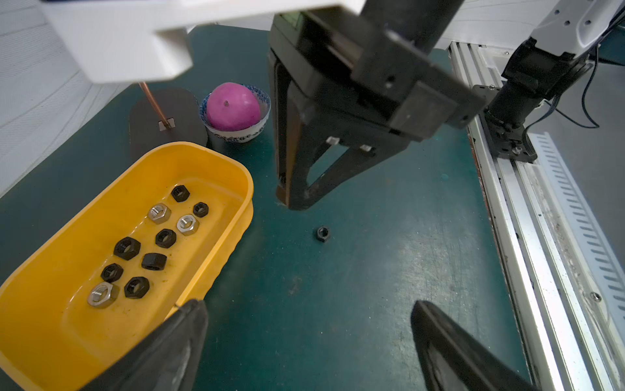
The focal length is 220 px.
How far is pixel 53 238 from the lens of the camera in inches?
8.95

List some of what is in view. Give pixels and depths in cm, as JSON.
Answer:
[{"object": "small blue-patterned bowl", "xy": [237, 135], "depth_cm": 33.5}, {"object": "yellow-orange storage box", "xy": [202, 160], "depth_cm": 30.6}]

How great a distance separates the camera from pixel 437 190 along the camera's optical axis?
342 millimetres

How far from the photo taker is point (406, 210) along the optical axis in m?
0.323

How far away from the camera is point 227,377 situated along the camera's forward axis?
218 millimetres

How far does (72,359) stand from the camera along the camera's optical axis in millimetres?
214

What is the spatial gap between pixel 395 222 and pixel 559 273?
20.7cm

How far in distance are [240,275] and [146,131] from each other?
0.962 ft

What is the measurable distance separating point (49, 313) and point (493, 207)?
57.1cm

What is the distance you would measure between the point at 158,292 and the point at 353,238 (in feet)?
0.806

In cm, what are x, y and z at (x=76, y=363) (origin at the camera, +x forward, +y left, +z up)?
(21.3, 22.7, -15.8)

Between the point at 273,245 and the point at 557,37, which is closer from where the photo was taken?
the point at 273,245

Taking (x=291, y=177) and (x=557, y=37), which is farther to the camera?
(x=557, y=37)

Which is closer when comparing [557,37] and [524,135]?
[557,37]

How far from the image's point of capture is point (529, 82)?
0.348 meters

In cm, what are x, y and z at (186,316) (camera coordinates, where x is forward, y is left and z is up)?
(8.3, 4.7, -4.5)

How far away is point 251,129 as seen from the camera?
0.338 m

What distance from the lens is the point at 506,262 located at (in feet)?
0.938
